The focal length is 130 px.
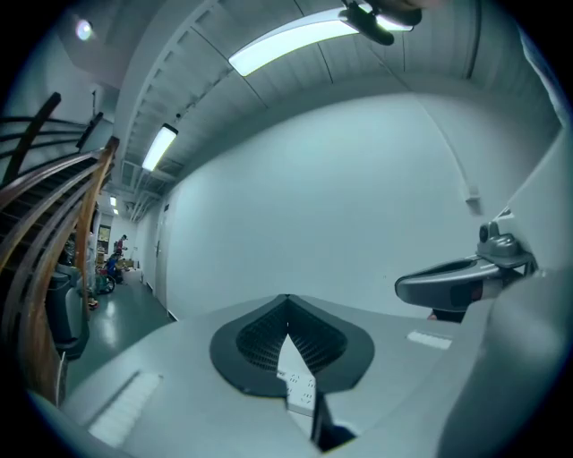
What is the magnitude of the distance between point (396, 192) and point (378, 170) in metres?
0.151

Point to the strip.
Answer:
[301, 388]

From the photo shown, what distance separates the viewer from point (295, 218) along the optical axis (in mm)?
774

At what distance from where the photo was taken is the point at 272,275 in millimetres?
773

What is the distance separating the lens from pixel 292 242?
0.754 metres

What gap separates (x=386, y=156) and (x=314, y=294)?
824 mm

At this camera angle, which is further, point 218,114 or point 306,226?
point 218,114

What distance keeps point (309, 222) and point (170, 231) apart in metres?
2.339

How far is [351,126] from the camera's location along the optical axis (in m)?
0.698

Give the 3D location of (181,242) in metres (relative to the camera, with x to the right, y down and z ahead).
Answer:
(-1.383, 0.194, 1.514)

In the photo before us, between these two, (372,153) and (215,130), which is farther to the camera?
(215,130)

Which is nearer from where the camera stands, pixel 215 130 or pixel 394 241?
pixel 394 241

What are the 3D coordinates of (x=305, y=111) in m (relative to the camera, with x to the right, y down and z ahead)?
(0.165, -0.980, 0.911)

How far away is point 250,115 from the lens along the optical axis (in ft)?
4.265

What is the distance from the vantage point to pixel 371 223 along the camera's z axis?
574mm

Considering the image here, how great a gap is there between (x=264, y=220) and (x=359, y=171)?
2.103 ft

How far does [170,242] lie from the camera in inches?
69.32

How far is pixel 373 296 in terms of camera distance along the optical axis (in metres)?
0.499
